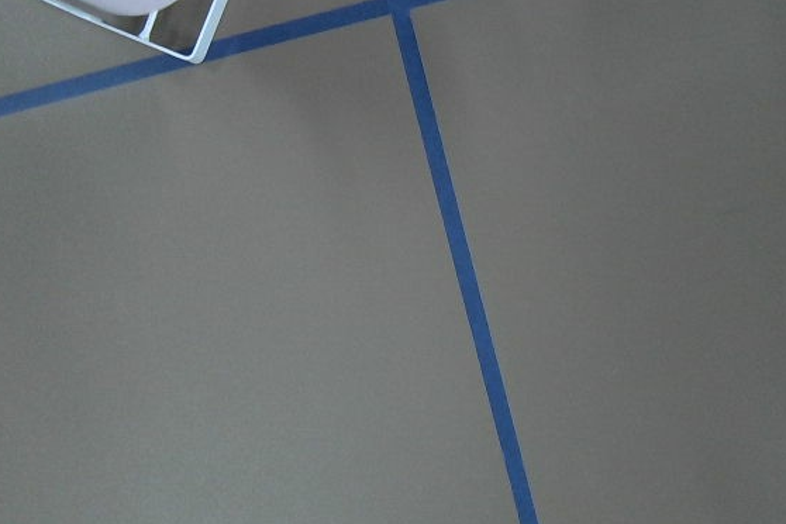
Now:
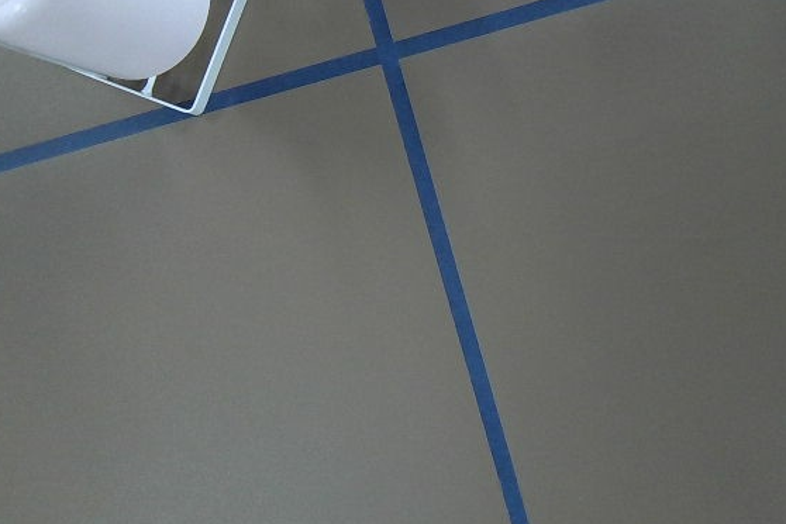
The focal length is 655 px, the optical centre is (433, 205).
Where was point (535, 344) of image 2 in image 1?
[544, 310]
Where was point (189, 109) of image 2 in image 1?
[189, 55]
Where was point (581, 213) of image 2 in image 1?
[595, 176]
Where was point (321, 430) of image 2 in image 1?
[321, 394]
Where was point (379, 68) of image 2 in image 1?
[389, 18]
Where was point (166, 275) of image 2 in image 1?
[162, 230]
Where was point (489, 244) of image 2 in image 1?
[499, 206]
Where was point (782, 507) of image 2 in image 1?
out of view
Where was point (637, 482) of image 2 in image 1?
[644, 454]
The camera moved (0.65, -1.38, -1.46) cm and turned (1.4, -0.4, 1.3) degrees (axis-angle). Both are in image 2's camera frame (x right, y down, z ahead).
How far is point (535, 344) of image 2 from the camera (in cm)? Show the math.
Match in image 1: (544, 310)
Lens distortion: small
Corrected for the turn = (544, 310) rotated by (-1.4, 0.4, -1.3) degrees = (552, 324)
Shift in y = 324 - 344 = -20 px
Pixels from centre = 324 - 205 = 119 px
Depth = (focal length * move down - pixels from centre * move ahead) / shift = (655 * (-1.38) - 119 * (-1.46)) / (-20) = (-903.9 - (-173.74)) / (-20) = -730.16 / (-20) = 36.5 cm
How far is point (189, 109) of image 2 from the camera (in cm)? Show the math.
Match in image 1: (189, 55)
Lens distortion: small
Corrected for the turn = (189, 55) rotated by (-1.4, 0.4, -1.3) degrees = (192, 78)
Shift in y = 78 - 109 = -31 px
Pixels from centre = 78 - 205 = -127 px
Depth = (focal length * move down - pixels from centre * move ahead) / shift = (655 * (-1.38) - (-127) * (-1.46)) / (-31) = (-903.9 - 185.42) / (-31) = -1089.32 / (-31) = 35.1 cm
